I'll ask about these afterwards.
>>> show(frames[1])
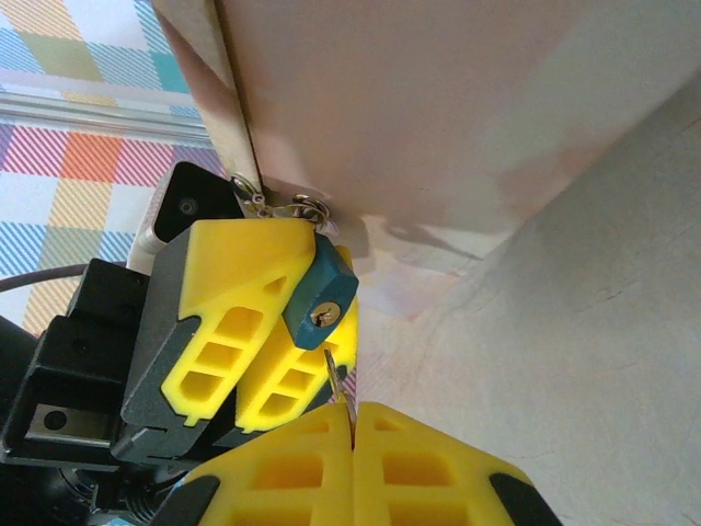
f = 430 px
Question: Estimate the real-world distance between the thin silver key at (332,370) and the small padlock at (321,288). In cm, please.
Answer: Best guess: 3.4 cm.

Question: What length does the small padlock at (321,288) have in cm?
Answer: Somewhere around 2.7 cm.

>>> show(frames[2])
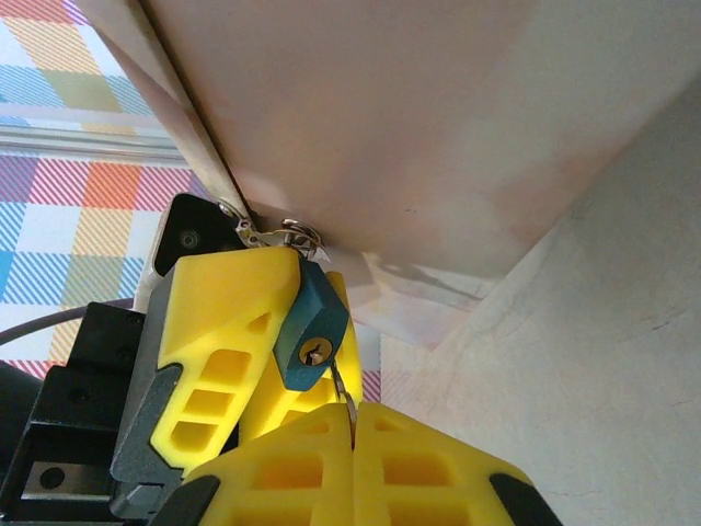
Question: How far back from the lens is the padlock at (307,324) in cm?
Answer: Approximately 9.7 cm.

